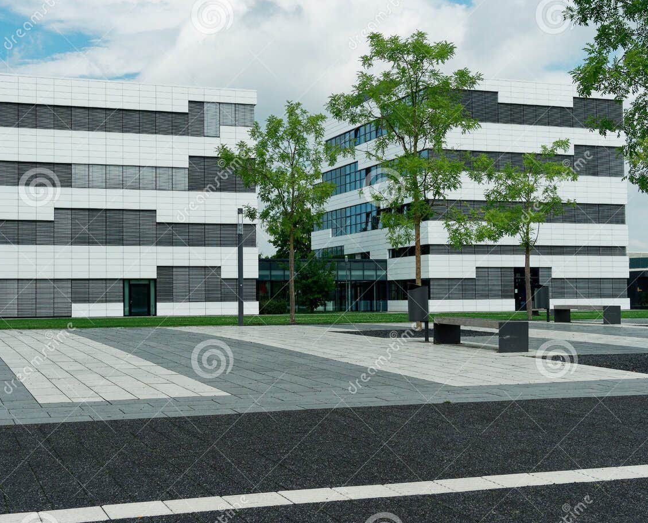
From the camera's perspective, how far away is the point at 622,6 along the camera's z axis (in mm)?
15403

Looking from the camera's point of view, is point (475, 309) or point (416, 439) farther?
point (475, 309)

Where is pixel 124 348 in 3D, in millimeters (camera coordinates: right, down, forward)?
(-4879, 2121, 18773)

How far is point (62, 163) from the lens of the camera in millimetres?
48337

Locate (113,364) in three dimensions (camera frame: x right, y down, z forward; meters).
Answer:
(-4.02, 1.96, 14.62)

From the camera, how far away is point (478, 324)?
55.7ft

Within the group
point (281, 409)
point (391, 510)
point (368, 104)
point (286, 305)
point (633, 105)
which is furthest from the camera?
point (286, 305)

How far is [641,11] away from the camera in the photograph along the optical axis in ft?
49.0

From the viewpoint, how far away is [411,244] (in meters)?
55.5

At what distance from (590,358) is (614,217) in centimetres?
4656

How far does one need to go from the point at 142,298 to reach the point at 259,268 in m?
9.83

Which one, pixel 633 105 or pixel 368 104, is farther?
pixel 368 104

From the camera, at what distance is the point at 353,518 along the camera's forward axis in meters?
4.76

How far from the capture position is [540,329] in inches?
1051

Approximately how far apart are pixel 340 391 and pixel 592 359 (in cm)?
672

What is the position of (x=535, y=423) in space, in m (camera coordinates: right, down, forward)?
(2.27, 1.74, 8.34)

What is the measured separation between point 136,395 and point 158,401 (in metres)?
0.64

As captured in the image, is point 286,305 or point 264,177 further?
point 286,305

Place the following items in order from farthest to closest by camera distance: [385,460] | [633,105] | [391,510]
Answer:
[633,105]
[385,460]
[391,510]

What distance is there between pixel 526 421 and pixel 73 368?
842cm

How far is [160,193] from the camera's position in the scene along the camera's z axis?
5041cm

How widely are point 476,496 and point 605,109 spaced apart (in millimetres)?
55134

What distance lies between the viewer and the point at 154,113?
166ft
